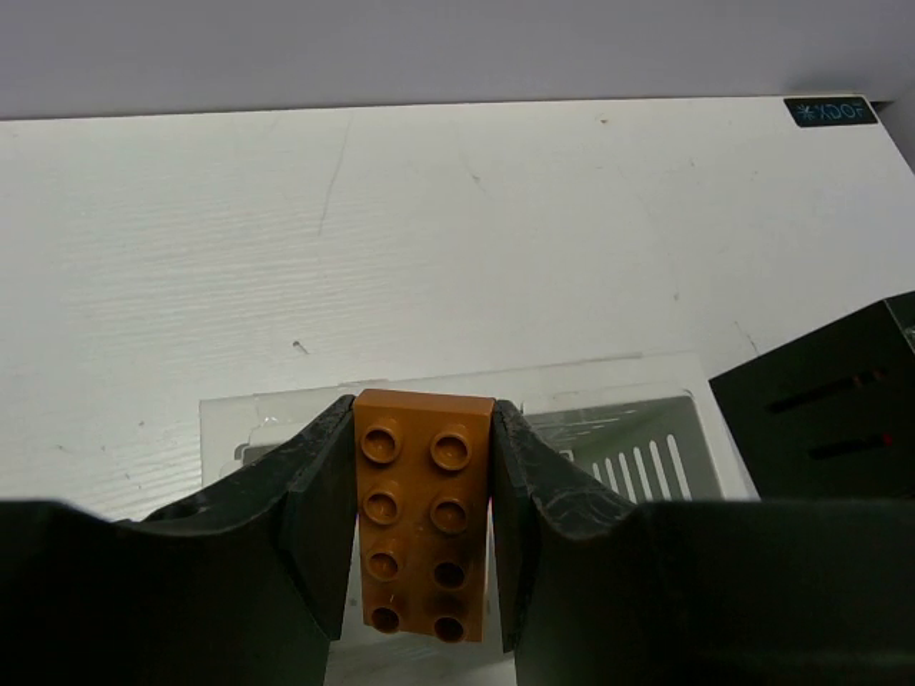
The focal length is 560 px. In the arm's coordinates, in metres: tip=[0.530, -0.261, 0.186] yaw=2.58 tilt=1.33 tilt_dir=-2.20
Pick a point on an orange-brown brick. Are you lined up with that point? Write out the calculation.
Orange-brown brick: at (421, 442)
Where the gripper would land if it went straight down: (426, 411)
Error right in the image ≈ -0.005 m
Error up in the image ≈ -0.013 m
Image right, in the arm's axes = (cos(yaw), sin(yaw)) = (cos(2.58), sin(2.58)) = (-0.846, 0.533)
Image up, in the arm's axes = (-sin(yaw), cos(yaw)) = (-0.533, -0.846)
Move = error right · image right + error up · image up = -0.005 · (-0.846, 0.533) + (-0.013) · (-0.533, -0.846) = (0.011, 0.008) m
Target = tip + move = (0.530, -0.261) + (0.011, 0.008) = (0.541, -0.253) m
Distance to move = √(0.011² + 0.008²) = 0.014 m
Lined up (within 0.02 m)? 0.014 < 0.02, so yes
